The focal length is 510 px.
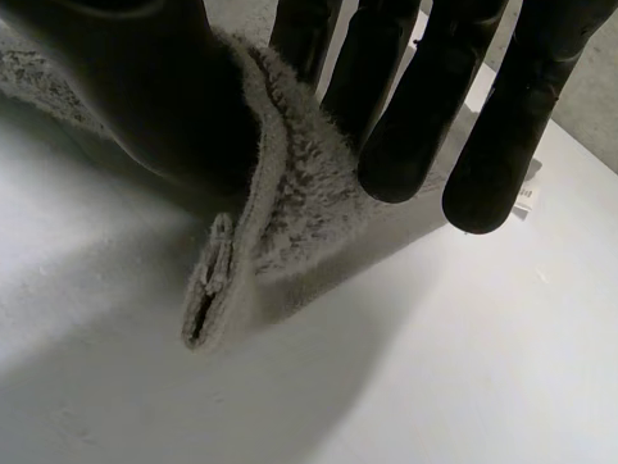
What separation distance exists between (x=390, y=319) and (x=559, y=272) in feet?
0.599

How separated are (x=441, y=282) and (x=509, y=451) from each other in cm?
10.3

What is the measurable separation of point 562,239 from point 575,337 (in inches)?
4.05

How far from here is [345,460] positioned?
23.1 centimetres

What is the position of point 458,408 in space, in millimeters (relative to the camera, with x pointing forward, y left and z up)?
(275, -81, -96)

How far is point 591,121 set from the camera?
56.1cm

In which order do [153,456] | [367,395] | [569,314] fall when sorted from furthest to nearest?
[569,314], [367,395], [153,456]

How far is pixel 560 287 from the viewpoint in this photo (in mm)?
378

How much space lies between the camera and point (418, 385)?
0.273 m

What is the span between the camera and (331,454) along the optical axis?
0.231 m

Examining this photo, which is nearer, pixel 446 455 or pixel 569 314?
pixel 446 455

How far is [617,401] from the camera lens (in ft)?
1.084

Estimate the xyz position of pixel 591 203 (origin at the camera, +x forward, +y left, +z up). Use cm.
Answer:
(48.5, -27.7, 2.8)

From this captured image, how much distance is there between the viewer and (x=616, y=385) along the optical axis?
340 mm

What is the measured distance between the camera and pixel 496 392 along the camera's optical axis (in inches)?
11.52

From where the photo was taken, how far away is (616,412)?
32.4cm

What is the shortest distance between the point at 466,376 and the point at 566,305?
12.9 cm

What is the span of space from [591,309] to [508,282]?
3.20 inches

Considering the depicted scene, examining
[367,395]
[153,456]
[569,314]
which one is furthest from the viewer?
[569,314]

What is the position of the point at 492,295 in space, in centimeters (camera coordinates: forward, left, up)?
(33.9, -12.4, -4.3)

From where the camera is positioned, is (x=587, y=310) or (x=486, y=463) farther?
(x=587, y=310)

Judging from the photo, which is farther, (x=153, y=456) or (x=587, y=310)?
(x=587, y=310)

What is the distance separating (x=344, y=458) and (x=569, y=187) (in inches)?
14.94
